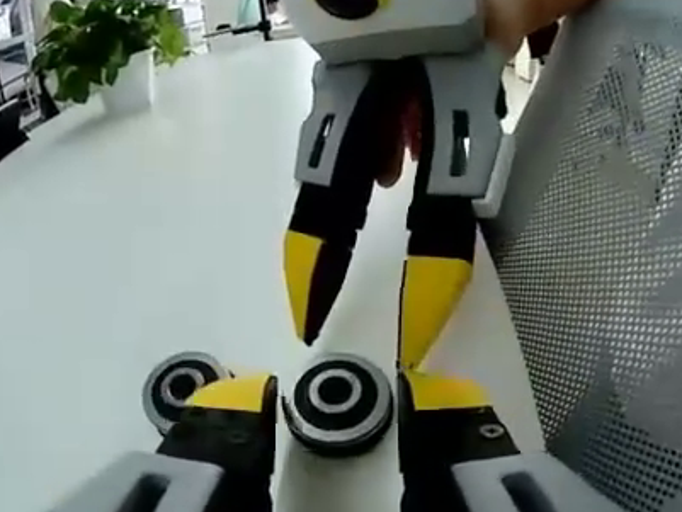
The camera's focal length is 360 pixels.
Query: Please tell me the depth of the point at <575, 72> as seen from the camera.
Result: 165 millimetres
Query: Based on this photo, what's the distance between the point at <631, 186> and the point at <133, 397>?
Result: 261 millimetres
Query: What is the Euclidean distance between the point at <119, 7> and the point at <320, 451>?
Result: 825 millimetres
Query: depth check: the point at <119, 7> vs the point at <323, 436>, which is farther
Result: The point at <119, 7>
